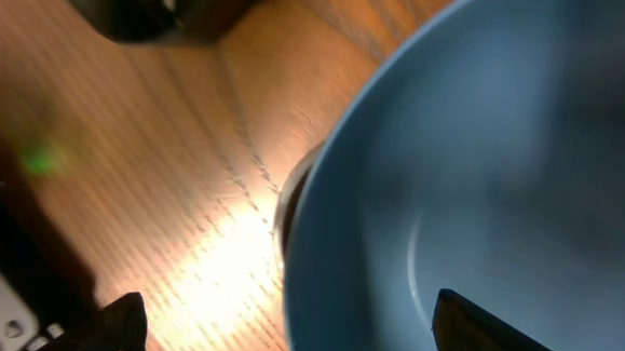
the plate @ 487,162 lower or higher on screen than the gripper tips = higher
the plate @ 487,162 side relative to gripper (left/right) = right
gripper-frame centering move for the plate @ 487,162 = right: 0.077 m, up: 0.025 m
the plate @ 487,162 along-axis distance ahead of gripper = 0.057 m
